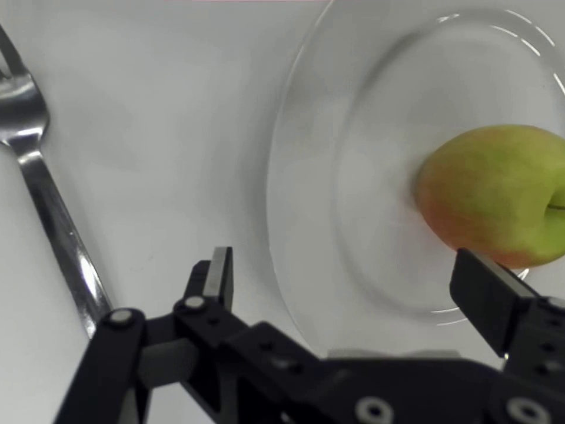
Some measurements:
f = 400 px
I need to know which is nearer the camera, the point at (245, 189) or the point at (73, 198). -> The closer one is the point at (73, 198).
I need to know which is nearer the camera, the point at (323, 27) or the point at (130, 340). -> The closer one is the point at (130, 340).
I need to know which is nearer the camera, the point at (477, 209) or the point at (508, 115). -> The closer one is the point at (477, 209).
How far away does the point at (3, 330) sit from the point where this was shot? Roughly is fine. -> 17 centimeters.
Please compute the straight-line distance between the point at (130, 340) and the point at (508, 115). Roughly is fine. -> 25 centimeters or so.
